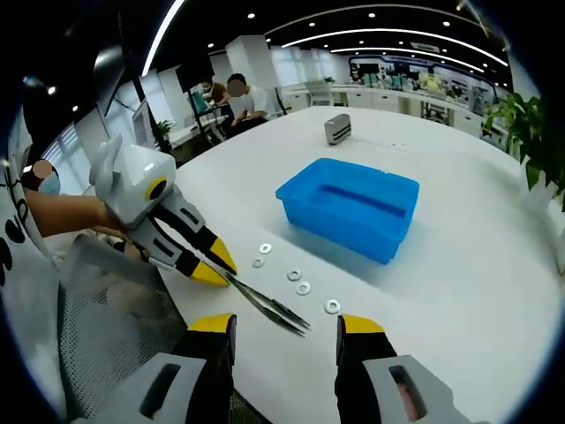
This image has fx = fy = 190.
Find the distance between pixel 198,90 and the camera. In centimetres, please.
I'd estimate 146.0 centimetres.
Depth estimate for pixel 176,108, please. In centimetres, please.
307.1 centimetres or so.
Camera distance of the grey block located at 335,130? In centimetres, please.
It's 45.1 centimetres away.
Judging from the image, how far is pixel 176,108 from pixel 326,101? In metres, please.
Looks like 3.242 metres.
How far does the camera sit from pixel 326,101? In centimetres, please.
Roughly 254.7 centimetres from the viewpoint.
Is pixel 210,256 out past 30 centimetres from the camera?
No.
